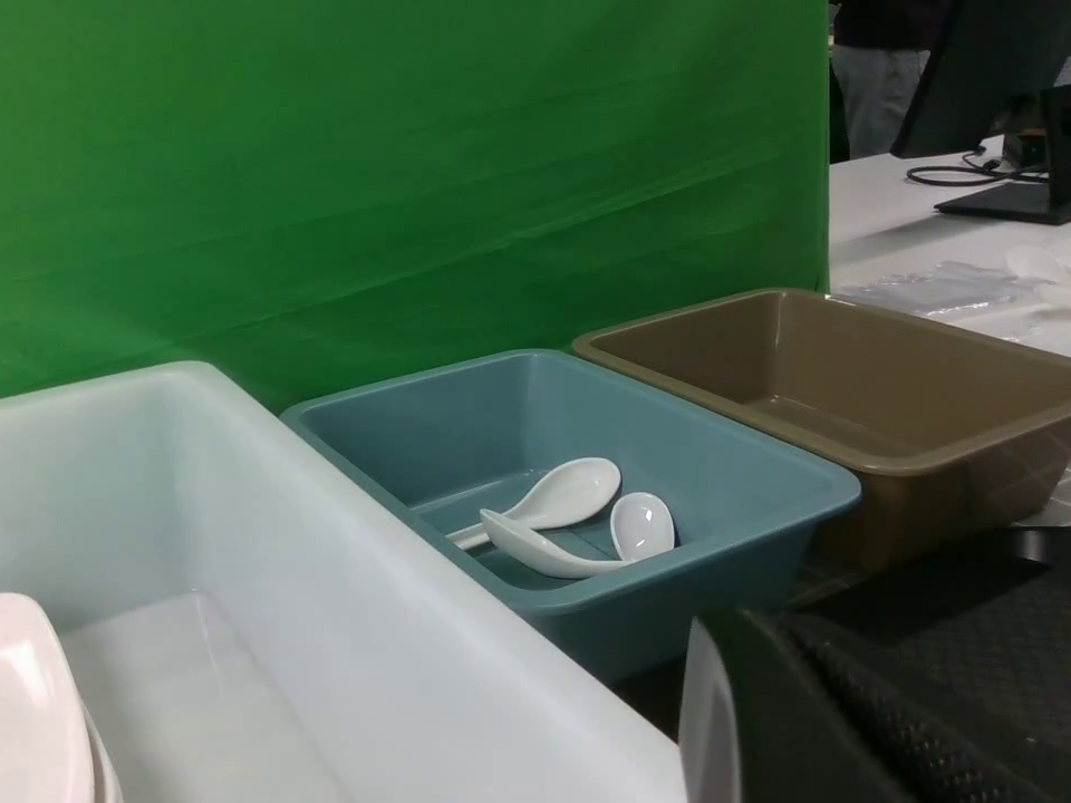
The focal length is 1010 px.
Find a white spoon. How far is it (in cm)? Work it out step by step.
Position in the image: (640, 520)
Endpoints: (612, 533), (671, 516)
Size in the image = sqrt((671 - 612)**2 + (533 - 516)**2) = 61 px
Physical size ~ 3.8 cm
Depth = focal length * physical size / size in the image = 1010 * 3.8 / 61 = 62.9 cm
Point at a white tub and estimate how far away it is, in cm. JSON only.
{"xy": [304, 670], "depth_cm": 48.7}
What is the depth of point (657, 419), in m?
0.65
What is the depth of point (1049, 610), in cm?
53.9
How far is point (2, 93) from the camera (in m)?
0.56
